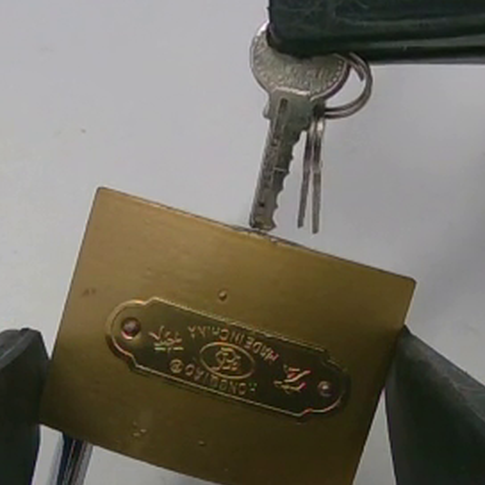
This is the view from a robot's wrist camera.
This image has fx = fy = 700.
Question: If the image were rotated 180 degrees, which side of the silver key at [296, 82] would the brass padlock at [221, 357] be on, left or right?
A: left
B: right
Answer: B

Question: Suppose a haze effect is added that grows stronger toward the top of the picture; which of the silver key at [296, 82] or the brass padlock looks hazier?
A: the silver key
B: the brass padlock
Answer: A

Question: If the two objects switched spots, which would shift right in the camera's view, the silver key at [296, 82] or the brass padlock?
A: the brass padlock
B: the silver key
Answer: A

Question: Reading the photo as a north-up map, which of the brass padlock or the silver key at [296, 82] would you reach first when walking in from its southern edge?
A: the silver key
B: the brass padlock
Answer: B

